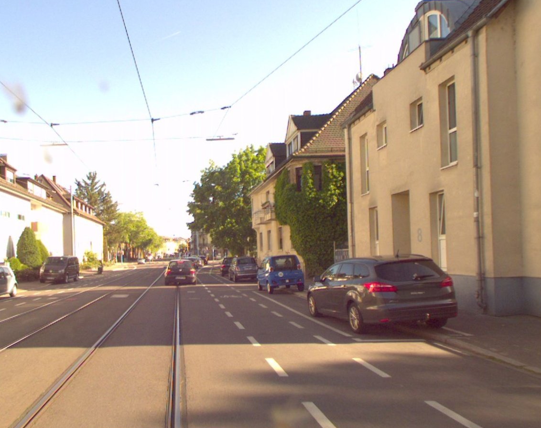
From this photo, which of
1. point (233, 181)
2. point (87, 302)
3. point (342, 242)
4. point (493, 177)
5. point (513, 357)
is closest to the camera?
point (513, 357)

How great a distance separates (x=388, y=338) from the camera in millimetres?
8851

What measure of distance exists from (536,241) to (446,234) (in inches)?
91.3

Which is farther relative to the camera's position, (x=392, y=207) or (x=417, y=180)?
(x=392, y=207)

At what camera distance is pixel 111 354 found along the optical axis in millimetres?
6957

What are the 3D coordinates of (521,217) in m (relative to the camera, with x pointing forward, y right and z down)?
(11.63, 5.27, 0.15)

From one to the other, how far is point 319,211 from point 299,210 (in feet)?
3.62

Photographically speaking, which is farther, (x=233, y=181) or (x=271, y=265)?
(x=233, y=181)

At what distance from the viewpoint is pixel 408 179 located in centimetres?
1514

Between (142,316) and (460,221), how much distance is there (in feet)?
27.1

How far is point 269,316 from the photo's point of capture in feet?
38.4

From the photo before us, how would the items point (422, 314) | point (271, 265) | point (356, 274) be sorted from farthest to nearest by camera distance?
1. point (271, 265)
2. point (356, 274)
3. point (422, 314)

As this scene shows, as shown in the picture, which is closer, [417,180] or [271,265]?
[417,180]

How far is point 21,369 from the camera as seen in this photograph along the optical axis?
18.9 ft

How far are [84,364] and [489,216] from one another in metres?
9.33

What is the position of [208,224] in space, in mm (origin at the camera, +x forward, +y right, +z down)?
(44588, -6355, 1063)

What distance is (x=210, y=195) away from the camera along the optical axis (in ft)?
146

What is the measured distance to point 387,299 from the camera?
8908mm

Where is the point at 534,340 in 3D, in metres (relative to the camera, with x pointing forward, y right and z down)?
(8.50, 4.14, 2.07)

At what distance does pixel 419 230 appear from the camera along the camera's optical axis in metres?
14.5

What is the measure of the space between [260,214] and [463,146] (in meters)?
23.8

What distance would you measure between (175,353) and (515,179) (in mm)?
8578

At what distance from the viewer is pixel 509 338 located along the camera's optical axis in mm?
8675
